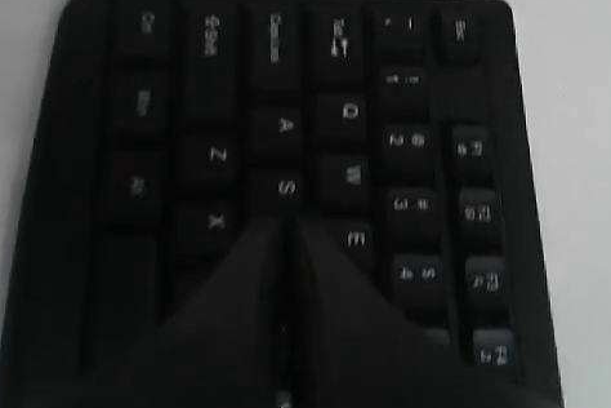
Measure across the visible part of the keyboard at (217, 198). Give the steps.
Real span ≈ 14.4 cm
Edge pixels: (22, 210), (531, 180)
Span in the image = √((531 - 22)² + (210 - 180)²) = 510 px
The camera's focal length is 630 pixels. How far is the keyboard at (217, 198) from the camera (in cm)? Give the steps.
Depth = focal length × real span / span in the image = 630 × 14.4 / 510 = 17.8 cm
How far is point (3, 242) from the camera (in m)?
0.18
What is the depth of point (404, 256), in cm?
17.2
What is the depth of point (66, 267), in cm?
16.5
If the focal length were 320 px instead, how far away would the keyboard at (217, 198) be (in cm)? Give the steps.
Depth = focal length × real span / span in the image = 320 × 14.4 / 510 = 9.0 cm
